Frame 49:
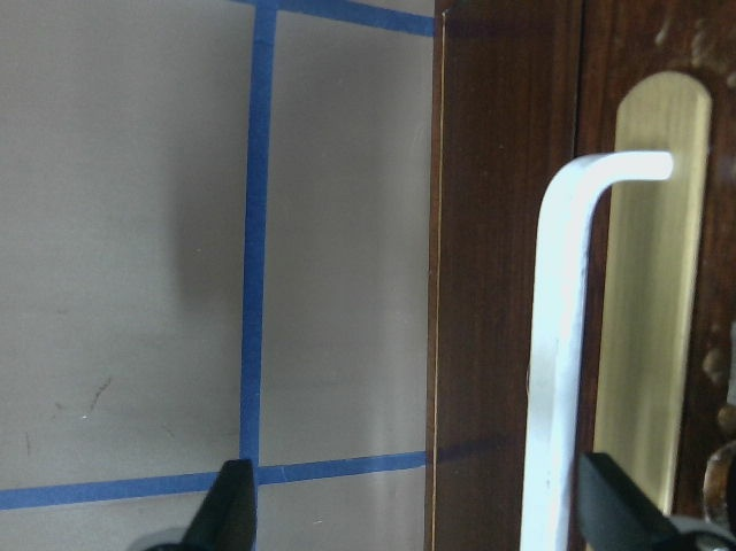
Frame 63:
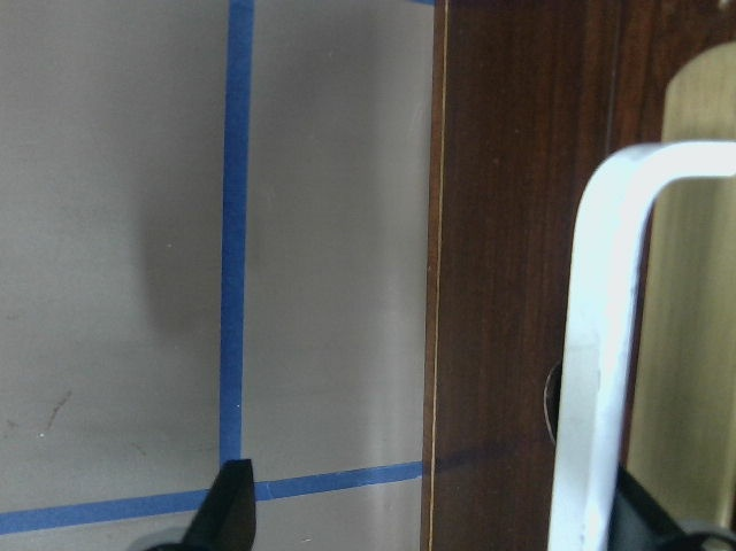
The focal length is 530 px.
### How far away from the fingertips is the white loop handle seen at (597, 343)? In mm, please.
about 68mm

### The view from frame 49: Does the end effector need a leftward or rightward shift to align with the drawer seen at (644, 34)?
right

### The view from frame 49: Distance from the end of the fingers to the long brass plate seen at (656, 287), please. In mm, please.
about 87mm

